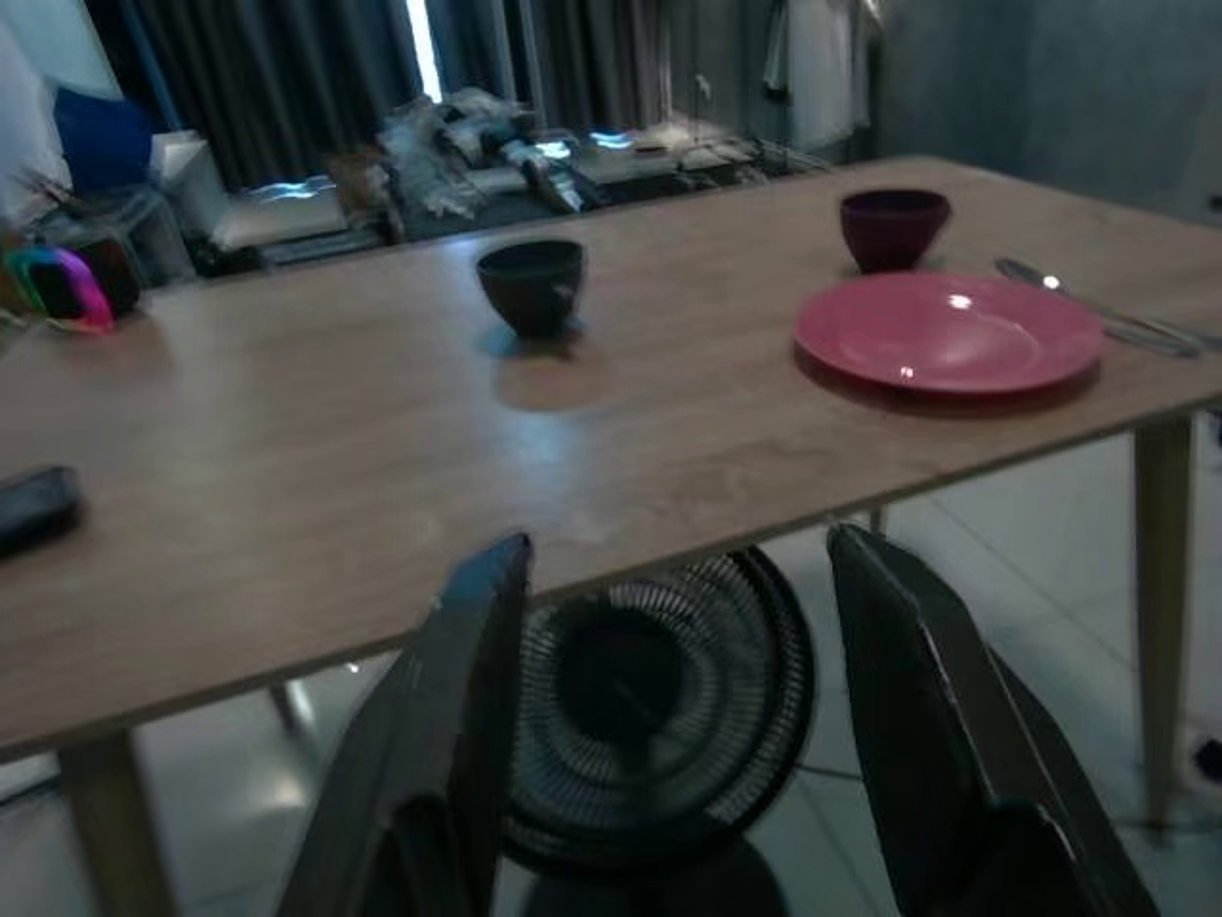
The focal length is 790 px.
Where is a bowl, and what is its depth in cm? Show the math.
Position in the image: (531, 283)
Edge pixels: (484, 289), (581, 289)
Size in pixels = 581 − 484 = 97 px
Physical size ≈ 7.8 cm
Depth = focal length × physical size / size in pixels = 790 × 7.8 / 97 = 63.5 cm
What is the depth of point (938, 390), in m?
0.495
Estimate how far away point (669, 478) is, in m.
0.463
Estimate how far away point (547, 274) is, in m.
0.606
